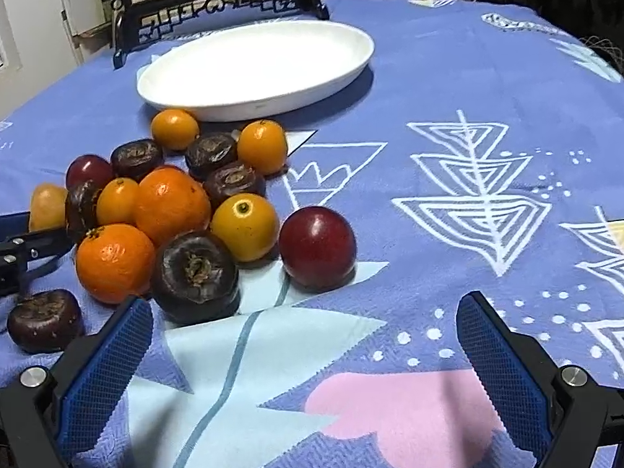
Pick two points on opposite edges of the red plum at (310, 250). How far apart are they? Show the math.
Physical span: about 3.7 cm
Opposite edges: (280, 258), (356, 239)
Span in pixels = sqrt((356 - 280)^2 + (258 - 239)^2) = 78 px
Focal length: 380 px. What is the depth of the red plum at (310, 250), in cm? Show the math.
Distance from the camera = focal length * physical span / span in pixels = 380 * 3.7 / 78 = 18.0 cm
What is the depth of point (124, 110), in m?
0.405
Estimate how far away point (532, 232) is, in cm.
19.2
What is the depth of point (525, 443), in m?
0.059
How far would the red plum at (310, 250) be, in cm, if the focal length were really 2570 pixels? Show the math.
Distance from the camera = focal length * physical span / span in pixels = 2570 * 3.7 / 78 = 121.9 cm
